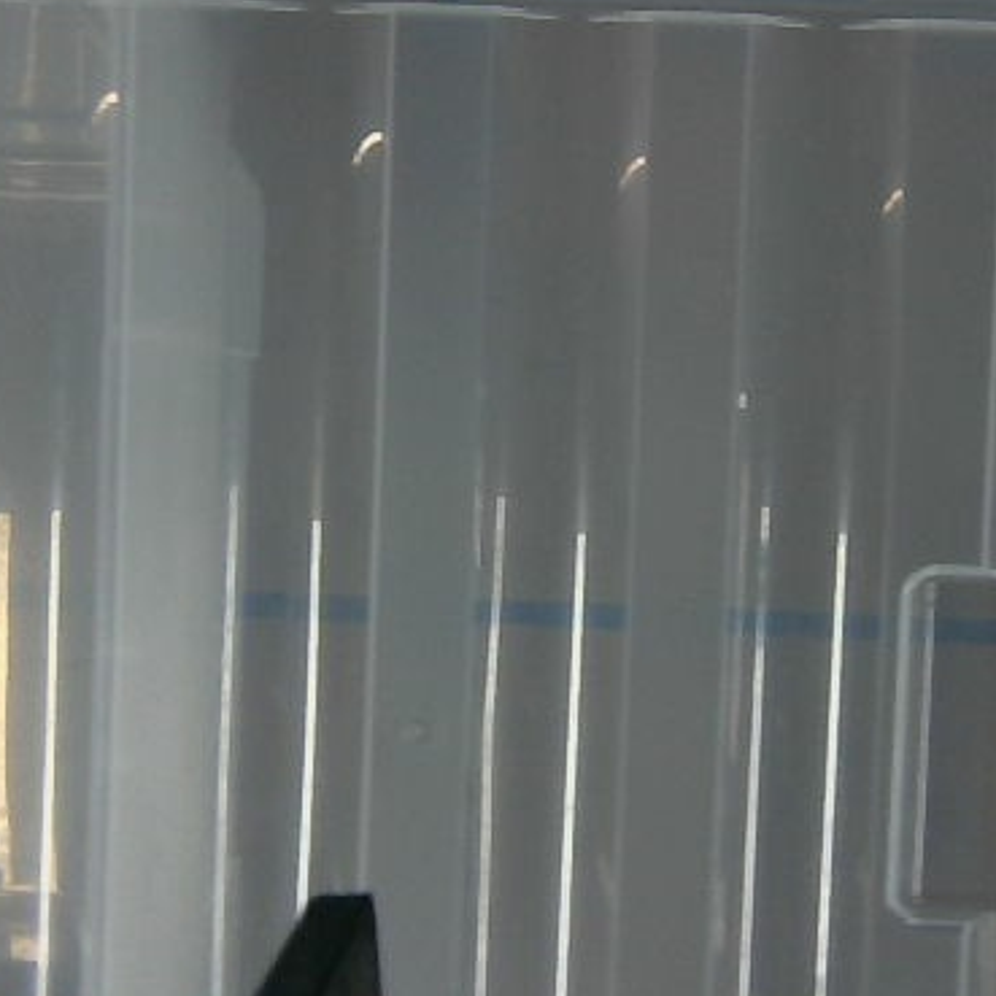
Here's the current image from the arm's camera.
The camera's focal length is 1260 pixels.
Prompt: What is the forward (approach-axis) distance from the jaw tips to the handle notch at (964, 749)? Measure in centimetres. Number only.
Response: 32.6

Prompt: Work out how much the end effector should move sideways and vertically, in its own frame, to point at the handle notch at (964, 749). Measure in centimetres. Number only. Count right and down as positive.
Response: 10.7, 9.1

